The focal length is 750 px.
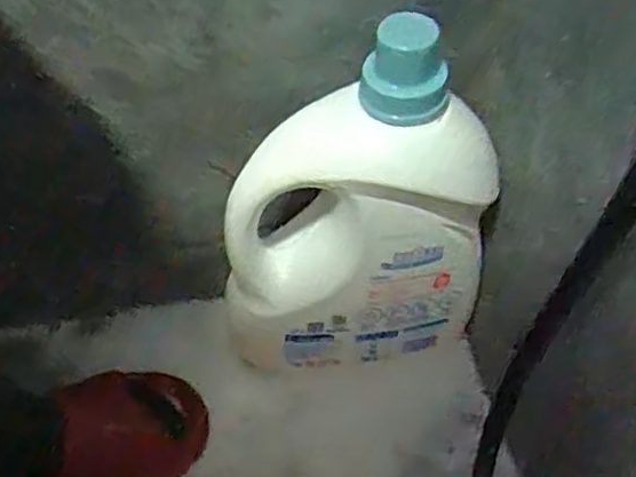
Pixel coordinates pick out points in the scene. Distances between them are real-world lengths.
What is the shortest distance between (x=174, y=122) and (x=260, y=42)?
9.1 cm

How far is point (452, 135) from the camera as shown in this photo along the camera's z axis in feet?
1.666

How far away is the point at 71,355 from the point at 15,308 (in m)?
0.065

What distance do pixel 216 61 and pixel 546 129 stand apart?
9.06 inches

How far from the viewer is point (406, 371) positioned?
63.6 centimetres

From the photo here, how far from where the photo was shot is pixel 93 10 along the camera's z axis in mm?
486

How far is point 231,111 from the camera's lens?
1.818ft

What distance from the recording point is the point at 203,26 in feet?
1.665

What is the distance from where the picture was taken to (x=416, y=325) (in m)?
0.622

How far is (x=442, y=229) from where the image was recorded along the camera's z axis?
0.542 meters

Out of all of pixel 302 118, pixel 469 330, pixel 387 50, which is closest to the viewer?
pixel 387 50

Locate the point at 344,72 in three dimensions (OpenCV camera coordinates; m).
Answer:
(0.019, -0.119, 0.543)

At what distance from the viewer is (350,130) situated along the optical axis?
50.8 cm

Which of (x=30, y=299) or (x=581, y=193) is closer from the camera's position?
(x=581, y=193)

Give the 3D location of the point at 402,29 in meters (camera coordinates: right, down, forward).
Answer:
(0.052, -0.129, 0.470)

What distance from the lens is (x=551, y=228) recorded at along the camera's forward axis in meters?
0.547

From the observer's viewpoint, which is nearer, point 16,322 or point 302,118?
point 302,118

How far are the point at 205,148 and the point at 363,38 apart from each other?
14.7 centimetres

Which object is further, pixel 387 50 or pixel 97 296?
pixel 97 296

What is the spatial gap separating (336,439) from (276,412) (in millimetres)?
57

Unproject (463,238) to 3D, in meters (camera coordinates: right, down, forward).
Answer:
(0.109, 0.000, 0.560)

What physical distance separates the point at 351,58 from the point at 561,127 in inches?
5.90

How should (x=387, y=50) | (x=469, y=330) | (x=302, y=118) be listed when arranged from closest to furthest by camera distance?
(x=387, y=50)
(x=302, y=118)
(x=469, y=330)
